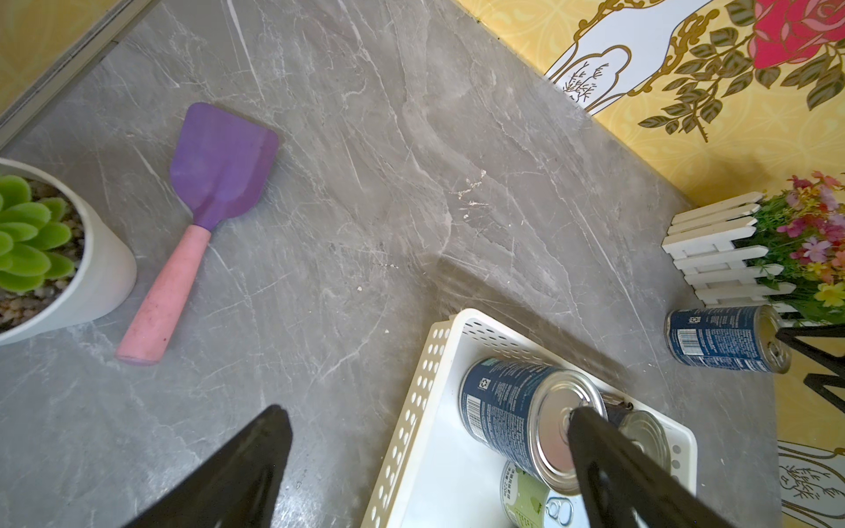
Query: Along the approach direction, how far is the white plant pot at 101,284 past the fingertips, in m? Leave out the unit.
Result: 0.091
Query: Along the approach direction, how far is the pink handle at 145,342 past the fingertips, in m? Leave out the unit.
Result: 0.096
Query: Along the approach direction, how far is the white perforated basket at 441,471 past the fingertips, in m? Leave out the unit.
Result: 0.112
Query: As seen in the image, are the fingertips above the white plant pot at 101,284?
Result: no
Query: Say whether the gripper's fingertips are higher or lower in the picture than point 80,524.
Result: higher
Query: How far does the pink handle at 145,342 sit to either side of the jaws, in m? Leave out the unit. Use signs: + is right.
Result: -0.195
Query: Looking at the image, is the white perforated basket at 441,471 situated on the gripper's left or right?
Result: right
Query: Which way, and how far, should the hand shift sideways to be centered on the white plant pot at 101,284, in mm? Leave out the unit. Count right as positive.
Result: -198
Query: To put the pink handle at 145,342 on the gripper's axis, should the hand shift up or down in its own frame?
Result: down
